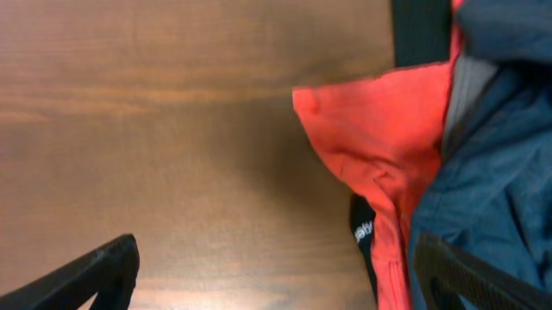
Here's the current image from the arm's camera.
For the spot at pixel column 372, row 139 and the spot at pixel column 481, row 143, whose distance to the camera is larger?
The spot at pixel column 372, row 139.
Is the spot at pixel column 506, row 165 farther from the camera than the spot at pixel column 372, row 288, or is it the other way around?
The spot at pixel column 372, row 288.
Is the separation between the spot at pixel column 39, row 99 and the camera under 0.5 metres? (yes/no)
Yes.
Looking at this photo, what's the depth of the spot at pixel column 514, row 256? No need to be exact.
0.20 metres.
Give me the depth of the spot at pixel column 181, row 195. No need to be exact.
0.25 metres.
